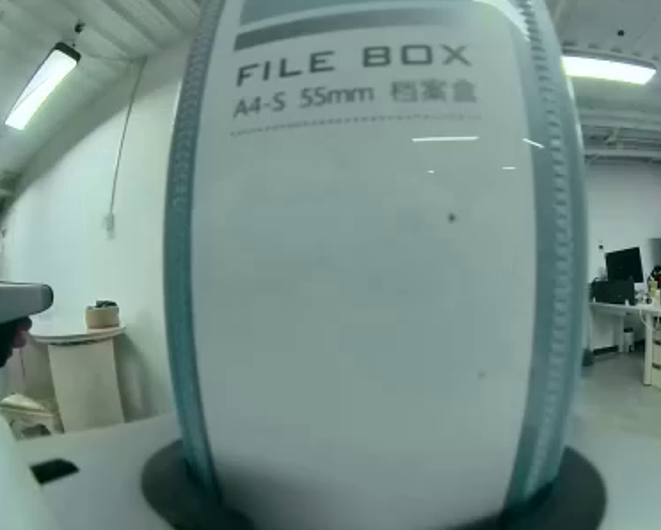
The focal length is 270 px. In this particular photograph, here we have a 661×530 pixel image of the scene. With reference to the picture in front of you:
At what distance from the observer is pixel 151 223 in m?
1.22

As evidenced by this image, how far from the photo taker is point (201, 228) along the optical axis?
5.6cm

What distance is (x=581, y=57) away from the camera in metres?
0.93

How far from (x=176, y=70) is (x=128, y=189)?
2.469 feet

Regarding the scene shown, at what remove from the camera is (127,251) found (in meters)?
1.27

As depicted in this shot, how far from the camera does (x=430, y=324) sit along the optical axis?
0.05m

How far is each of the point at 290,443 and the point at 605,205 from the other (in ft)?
13.86

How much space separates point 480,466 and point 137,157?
1820 mm

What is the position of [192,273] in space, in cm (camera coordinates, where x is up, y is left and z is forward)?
(-0.2, 3.0, 5.7)

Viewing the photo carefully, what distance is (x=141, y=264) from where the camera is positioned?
1230 millimetres

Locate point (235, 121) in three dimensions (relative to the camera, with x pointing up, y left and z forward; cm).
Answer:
(3.1, 2.1, 5.4)

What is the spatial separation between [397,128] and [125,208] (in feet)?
5.67

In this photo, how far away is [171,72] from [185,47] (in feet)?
0.64

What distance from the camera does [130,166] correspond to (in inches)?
52.47

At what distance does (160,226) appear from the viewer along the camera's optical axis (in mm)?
1195

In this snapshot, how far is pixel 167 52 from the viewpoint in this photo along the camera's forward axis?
137.3cm

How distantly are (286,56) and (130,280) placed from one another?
1.59 m

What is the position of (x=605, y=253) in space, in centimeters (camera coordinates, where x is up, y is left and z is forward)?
(14.4, -340.9, 234.0)
